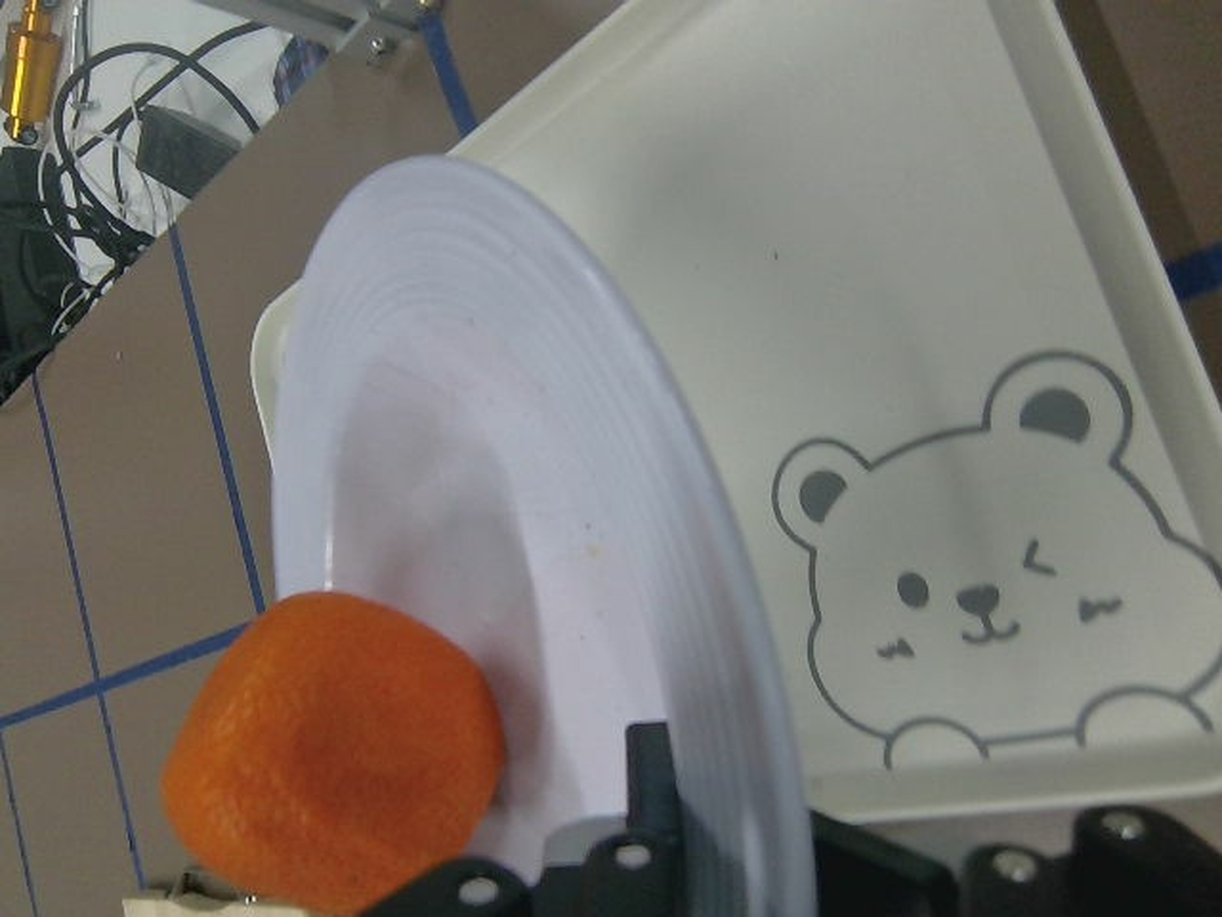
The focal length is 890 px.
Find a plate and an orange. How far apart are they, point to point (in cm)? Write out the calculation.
Plate: pixel (493, 469), depth ≈ 22.7 cm
Orange: pixel (337, 759), depth ≈ 23.2 cm
Gap across the image ≈ 8.7 cm
Depth gap = 23.2 − 22.7 = 0.5 cm
Straight-line distance = √(gap across the image² + depth gap²) = √(8.7² + 0.5²) = 8.7 cm
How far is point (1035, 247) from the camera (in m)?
0.231
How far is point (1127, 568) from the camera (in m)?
0.224
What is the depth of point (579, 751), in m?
0.223
